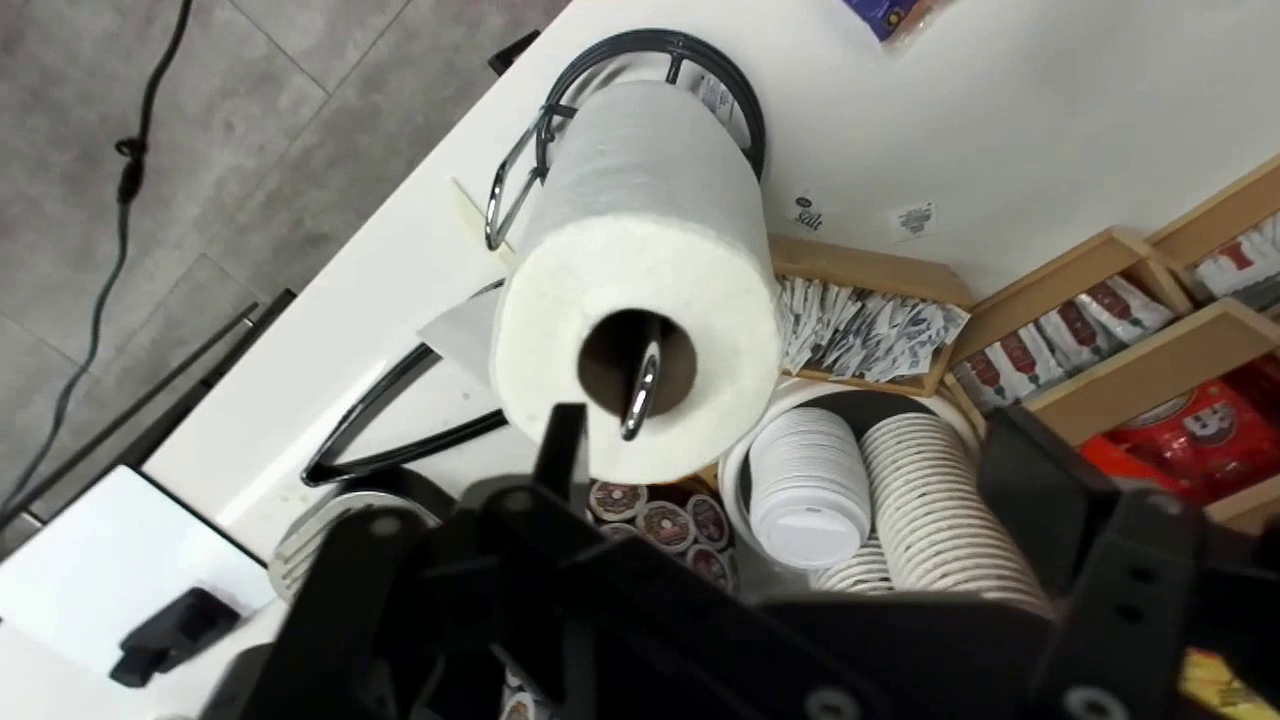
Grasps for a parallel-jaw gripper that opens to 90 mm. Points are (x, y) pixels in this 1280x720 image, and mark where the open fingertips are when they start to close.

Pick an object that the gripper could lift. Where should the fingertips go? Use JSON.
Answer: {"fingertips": [[603, 369], [679, 390]]}

